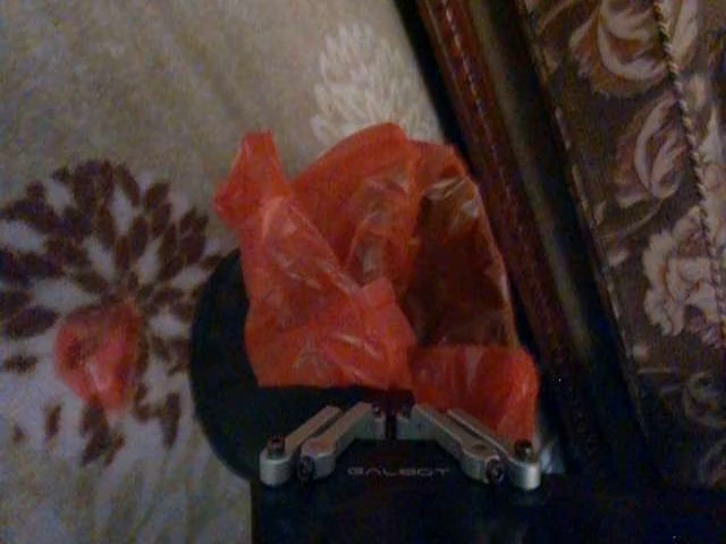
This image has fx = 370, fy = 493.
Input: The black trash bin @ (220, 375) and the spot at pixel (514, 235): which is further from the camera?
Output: spot at pixel (514, 235)
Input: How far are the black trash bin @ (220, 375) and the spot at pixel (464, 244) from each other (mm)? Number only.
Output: 283
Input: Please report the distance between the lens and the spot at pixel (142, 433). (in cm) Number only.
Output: 35.6
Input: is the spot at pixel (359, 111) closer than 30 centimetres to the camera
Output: no
